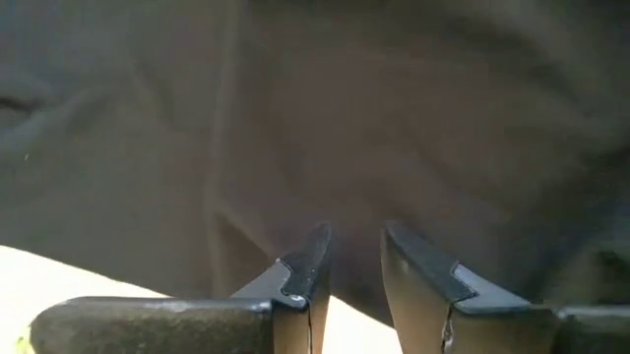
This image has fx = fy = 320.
Q1. Is it the case that the point at (318, 160) is closer to the camera than the point at (172, 148)?
A. No
B. Yes
A1. B

Q2. what is distance of the point at (20, 313) to the camera
A. 18.8 cm
B. 29.6 cm
A2. A

Q3. Of the point at (226, 223) and the point at (252, 313), which is a longer way from the camera?
A. the point at (226, 223)
B. the point at (252, 313)
A3. A

Q4. Checking: how far is the point at (20, 313) from the point at (252, 313)?
A. 23.8 cm
B. 34.9 cm
A4. A

